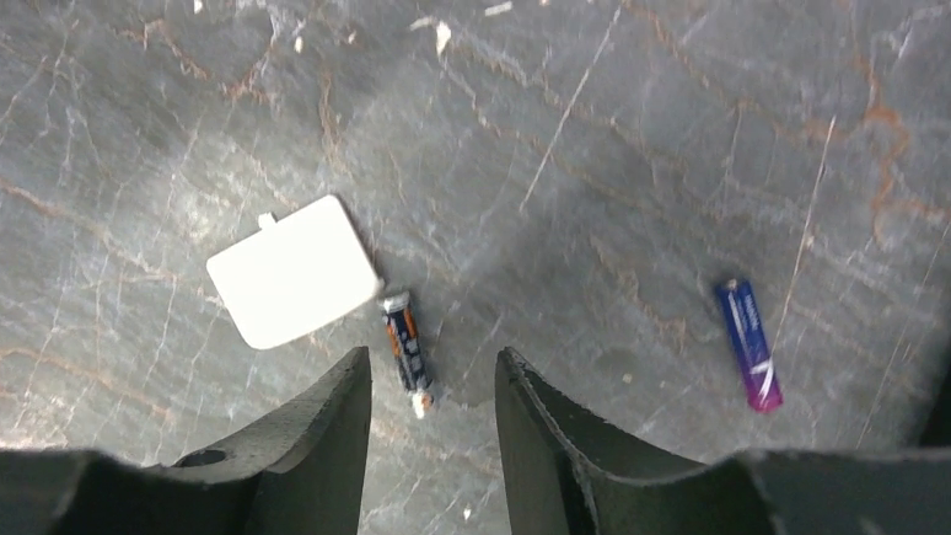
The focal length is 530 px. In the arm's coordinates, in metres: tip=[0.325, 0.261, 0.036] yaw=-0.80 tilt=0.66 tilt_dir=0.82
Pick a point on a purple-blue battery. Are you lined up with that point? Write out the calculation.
Purple-blue battery: at (735, 294)
Where the gripper would land if lowered straight down: (436, 329)
Gap right in the picture ≈ 0.090 m
Gap up in the picture ≈ 0.015 m
Picture right, in the arm's axes = (cos(yaw), sin(yaw)) = (cos(-0.80), sin(-0.80)) = (0.697, -0.717)
Picture up, in the arm's axes = (-sin(yaw), cos(yaw)) = (0.717, 0.697)
Move = gap right × picture right + gap up × picture up = 0.090 × (0.697, -0.717) + 0.015 × (0.717, 0.697) = (0.073, -0.054) m
New position = tip + move = (0.325, 0.261) + (0.073, -0.054) = (0.398, 0.207) m
Length of the move = √(0.073² + (-0.054)²) = 0.091 m
Lined up (within 0.02 m)? 0.091 ≥ 0.02, so no
